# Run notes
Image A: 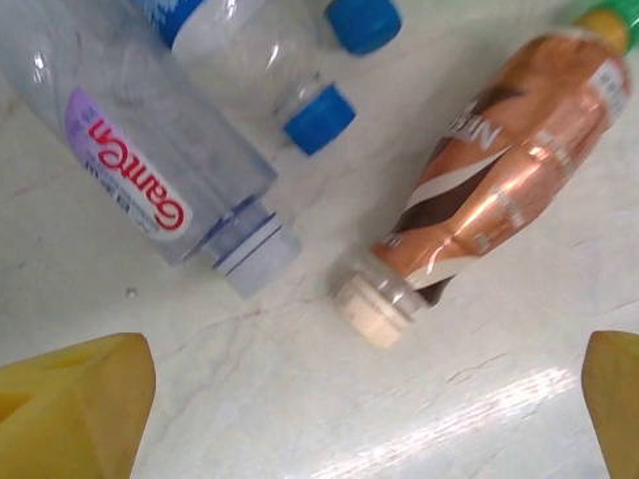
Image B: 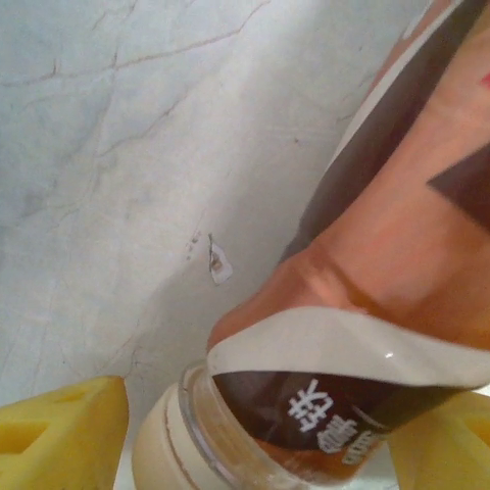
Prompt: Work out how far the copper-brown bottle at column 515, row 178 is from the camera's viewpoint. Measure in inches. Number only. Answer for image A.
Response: 8.3

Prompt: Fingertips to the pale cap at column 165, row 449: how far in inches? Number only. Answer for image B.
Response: 1.0

